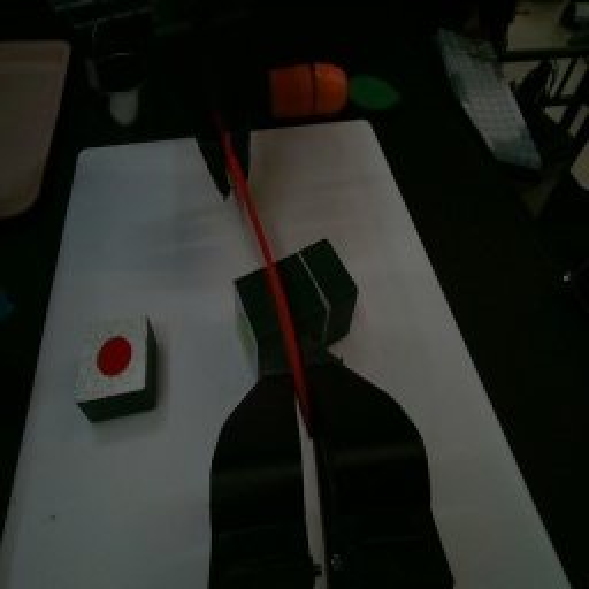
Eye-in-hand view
lens-to-spot at <31, 353> distance: 23.5 cm
the spot at <468, 134> depth estimate: 38.5 cm
lens-to-spot at <24, 222> distance: 29.7 cm
